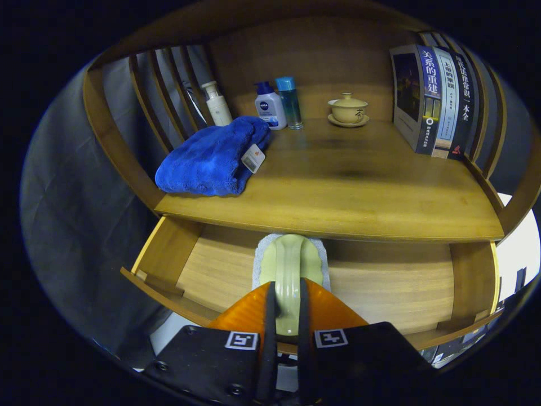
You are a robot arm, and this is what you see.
(1) What is the Euclidean distance between point 177,268 and the saucer @ 349,125?
(A) 22 centimetres (B) 48 centimetres
Solution: (B)
(2) Need the closer of the saucer @ 349,125 and point 401,321 to the camera.
(A) the saucer @ 349,125 (B) point 401,321
Solution: (B)
(3) If I'm looking through this camera, how far away is the open wooden drawer @ 395,288?
(A) 64 centimetres (B) 35 centimetres (C) 20 centimetres (D) 114 centimetres
Solution: (C)
(4) Let me check the distance from the open wooden drawer @ 395,288 to the white pump bottle @ 217,102.
(A) 54 centimetres (B) 113 centimetres
Solution: (A)
(5) which one is more distant the white pump bottle @ 217,102 or the white tag @ 253,159
(A) the white tag (B) the white pump bottle
Solution: (B)
(6) Calculate the distance from the wooden countertop @ 349,192 to the white tag @ 253,159.
(A) 16 centimetres (B) 29 centimetres
Solution: (A)
(7) i need the depth for the wooden countertop @ 349,192
(A) 30 centimetres (B) 20 centimetres
Solution: (B)
